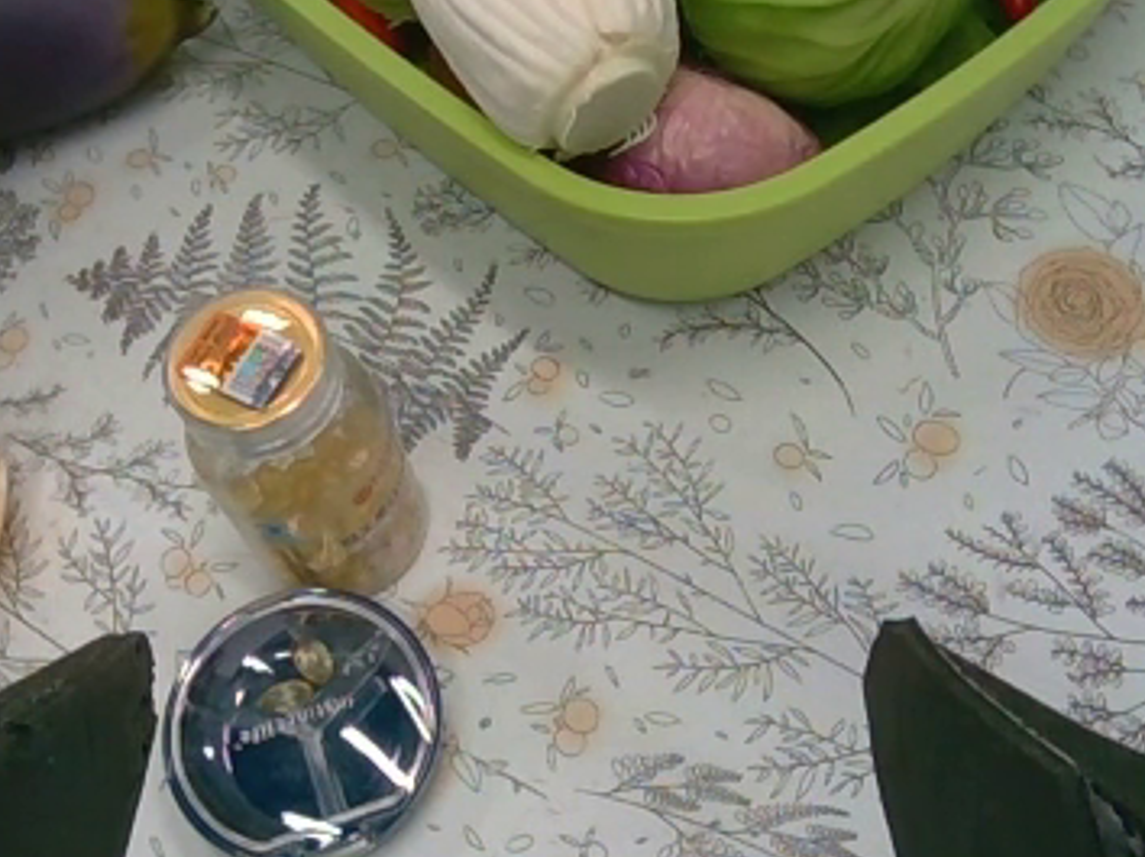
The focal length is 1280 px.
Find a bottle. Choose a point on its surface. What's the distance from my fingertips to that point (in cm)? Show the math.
Where the fingertips would meet: pixel (510, 663), depth ≈ 14.9 cm
Bottle: pixel (302, 460), depth ≈ 29.6 cm
Ahead = object depth - fingertip depth = 29.6 - 14.9 = 14.7 cm
Right of the fingertips ≈ -5.0 cm
Down from the fingertips ≈ -2.8 cm
Straight-line distance = √(ahead² + right² + down²) = √(14.7² + (-5.0)² + (-2.8)²) = 15.8 cm
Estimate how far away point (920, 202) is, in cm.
40.1
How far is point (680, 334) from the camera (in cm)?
39.0
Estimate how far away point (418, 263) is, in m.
0.41
